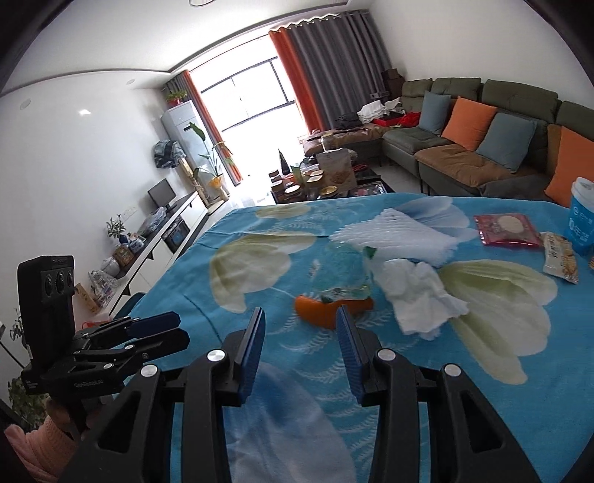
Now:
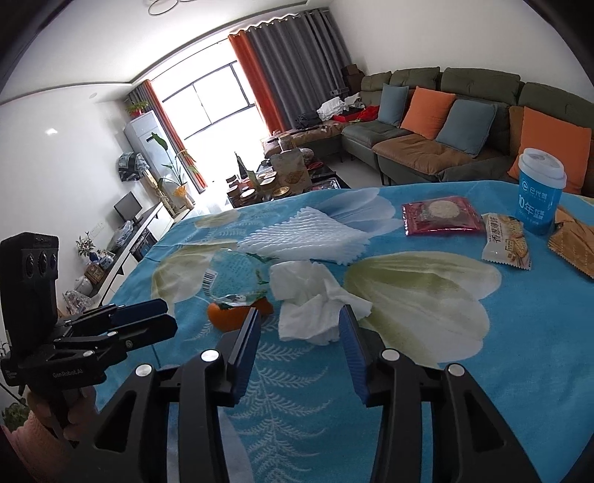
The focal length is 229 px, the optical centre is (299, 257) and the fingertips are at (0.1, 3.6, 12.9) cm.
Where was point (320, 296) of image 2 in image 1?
[427, 294]
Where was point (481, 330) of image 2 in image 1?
[545, 331]
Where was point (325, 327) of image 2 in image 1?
[438, 322]
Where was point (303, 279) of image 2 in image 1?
[414, 277]
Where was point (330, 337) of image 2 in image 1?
[436, 333]
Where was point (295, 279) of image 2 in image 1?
[407, 276]
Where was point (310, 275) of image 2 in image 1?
[421, 274]
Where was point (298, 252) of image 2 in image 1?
[397, 250]
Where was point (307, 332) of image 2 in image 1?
[426, 326]
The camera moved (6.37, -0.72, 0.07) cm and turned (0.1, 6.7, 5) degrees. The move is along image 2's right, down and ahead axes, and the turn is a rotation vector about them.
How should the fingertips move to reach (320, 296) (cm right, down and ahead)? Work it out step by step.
Match in image 1: (427, 294)
Lens distortion: too large to triangulate
Estimated depth: about 15.4 cm
Right of the camera = (x - centre x) * depth / focal length = (320 - 299) * 15.4 / 229 = 1.4 cm
Down from the camera = (y - centre y) * depth / focal length = (296 - 257) * 15.4 / 229 = 2.6 cm
From the fingertips = (right, down, depth) - fingertips = (1.4, 2.6, 15.4) - (0.1, 3.6, 12.9) = (1.3, -1.0, 2.5) cm
If I closed now, would that point be between the fingertips? no
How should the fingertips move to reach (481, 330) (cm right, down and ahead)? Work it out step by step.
Match in image 1: (545, 331)
Lens distortion: too large to triangulate
Estimated depth: about 11.0 cm
Right of the camera: about 12.2 cm
Down from the camera: about 4.9 cm
From the fingertips = (right, down, depth) - fingertips = (12.2, 4.9, 11.0) - (0.1, 3.6, 12.9) = (12.1, 1.3, -1.9) cm
If I closed now, would that point be between the fingertips? no
